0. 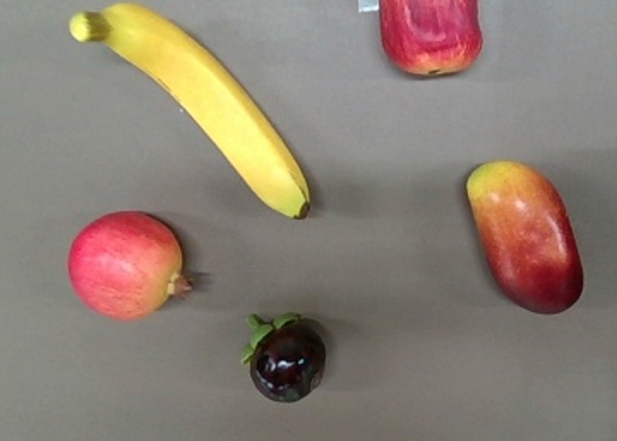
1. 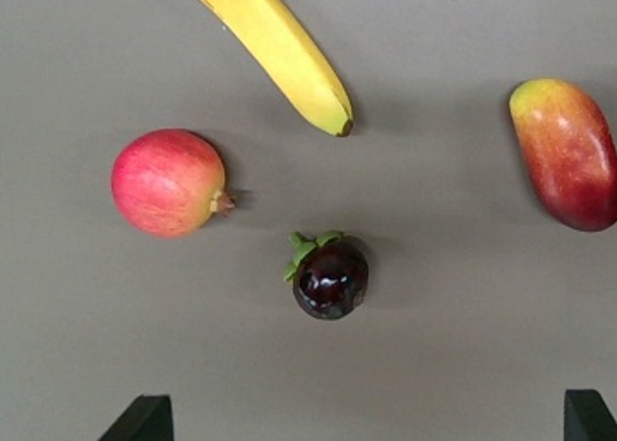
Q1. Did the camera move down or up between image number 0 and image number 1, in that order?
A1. down

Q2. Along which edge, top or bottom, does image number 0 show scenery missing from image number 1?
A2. top

